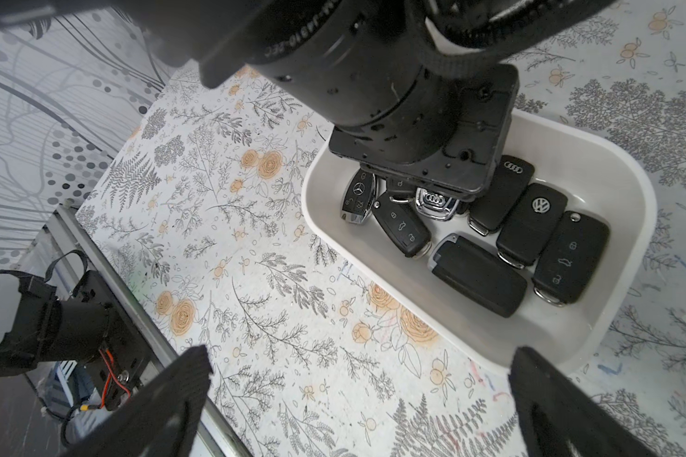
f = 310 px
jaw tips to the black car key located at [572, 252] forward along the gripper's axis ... 12.7 centimetres
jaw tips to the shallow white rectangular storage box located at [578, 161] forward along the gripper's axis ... 15.7 centimetres
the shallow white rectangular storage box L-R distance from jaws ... right: 16.4 centimetres
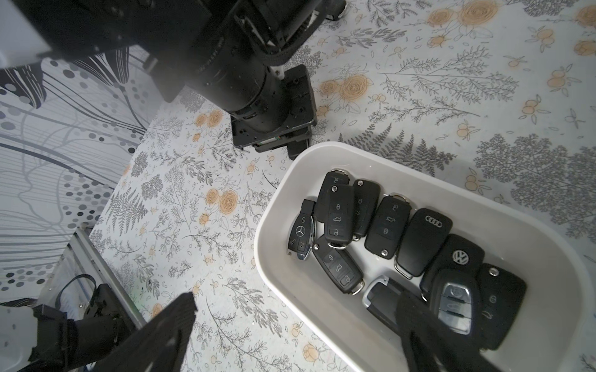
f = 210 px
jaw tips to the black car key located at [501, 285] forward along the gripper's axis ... 6.5 centimetres
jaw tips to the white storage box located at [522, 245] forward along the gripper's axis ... 7.4 centimetres
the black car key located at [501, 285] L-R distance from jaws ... right: 18.0 centimetres
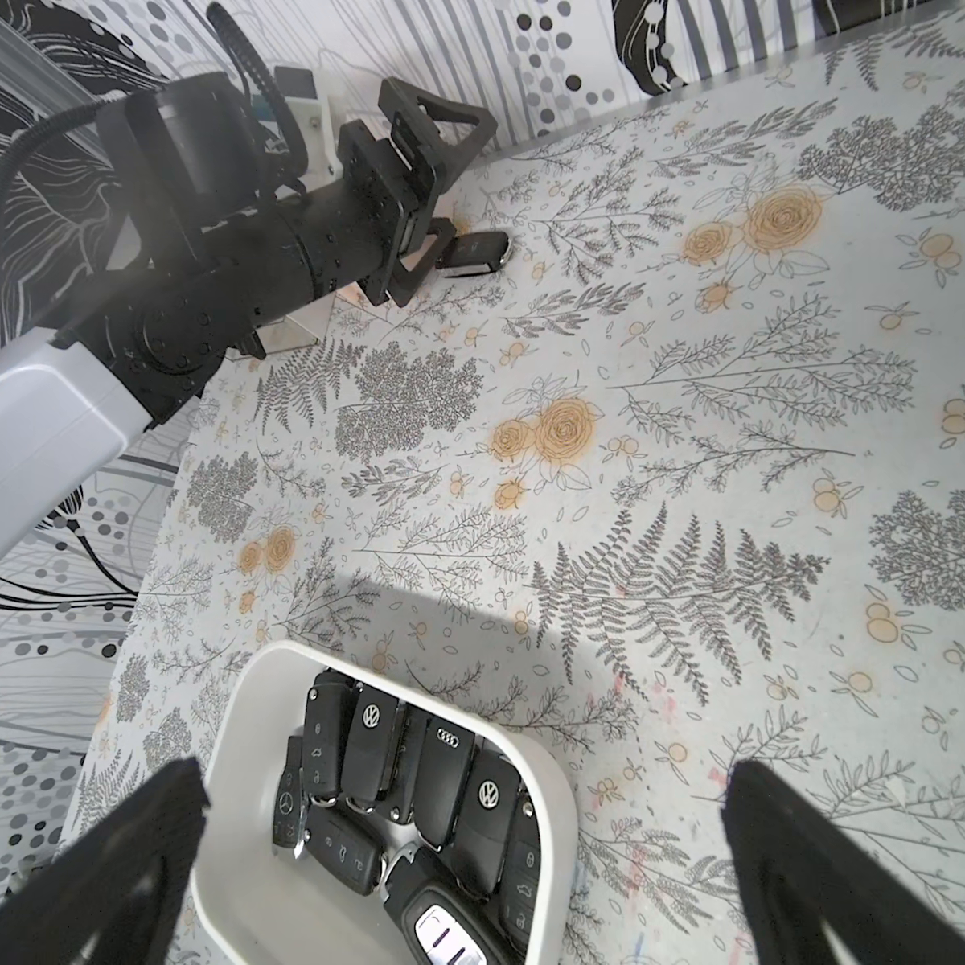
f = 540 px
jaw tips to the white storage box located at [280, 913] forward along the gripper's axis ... 14.3 centimetres
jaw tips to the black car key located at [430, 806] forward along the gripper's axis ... 14.5 centimetres
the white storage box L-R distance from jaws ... left: 12.5 centimetres
